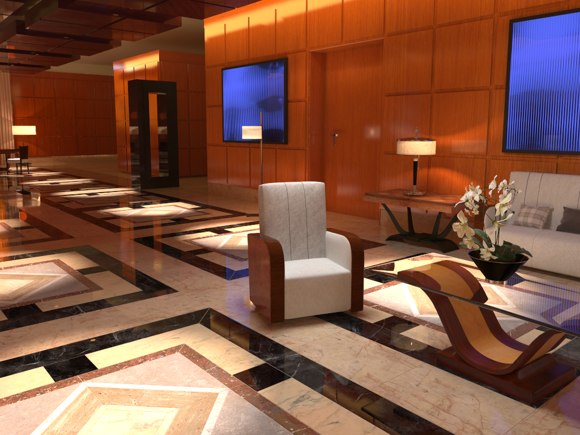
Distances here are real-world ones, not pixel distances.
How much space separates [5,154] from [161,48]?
616 cm

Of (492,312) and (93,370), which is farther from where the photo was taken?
(492,312)

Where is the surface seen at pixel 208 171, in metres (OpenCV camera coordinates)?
(-1.76, -0.56, 10.79)

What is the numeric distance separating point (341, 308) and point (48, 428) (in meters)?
2.04

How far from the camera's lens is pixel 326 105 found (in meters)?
8.39

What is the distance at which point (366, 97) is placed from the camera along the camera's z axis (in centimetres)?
772

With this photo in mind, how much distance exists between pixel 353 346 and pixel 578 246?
8.53ft

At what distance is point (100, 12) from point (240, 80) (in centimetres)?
264

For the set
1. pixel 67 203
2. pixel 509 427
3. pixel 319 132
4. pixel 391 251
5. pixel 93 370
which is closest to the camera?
pixel 509 427

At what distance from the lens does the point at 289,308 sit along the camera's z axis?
3.53 metres

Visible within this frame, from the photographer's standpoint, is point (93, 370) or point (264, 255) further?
point (264, 255)

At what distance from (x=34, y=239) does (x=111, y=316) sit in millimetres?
3219

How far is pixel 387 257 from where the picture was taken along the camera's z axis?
5462 mm

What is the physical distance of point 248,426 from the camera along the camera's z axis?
235 centimetres

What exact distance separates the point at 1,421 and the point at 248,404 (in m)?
1.18

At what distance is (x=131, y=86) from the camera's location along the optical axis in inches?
453

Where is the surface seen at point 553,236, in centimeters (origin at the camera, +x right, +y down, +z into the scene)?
(249, 37, 476)

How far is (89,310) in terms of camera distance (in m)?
3.85

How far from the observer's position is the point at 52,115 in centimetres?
2093

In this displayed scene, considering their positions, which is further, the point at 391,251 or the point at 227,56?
the point at 227,56

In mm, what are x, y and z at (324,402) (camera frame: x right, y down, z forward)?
(178, 1048, 2559)

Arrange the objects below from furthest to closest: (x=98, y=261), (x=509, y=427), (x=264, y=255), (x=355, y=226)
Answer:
(x=355, y=226) > (x=98, y=261) > (x=264, y=255) > (x=509, y=427)

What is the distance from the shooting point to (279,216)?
3883mm
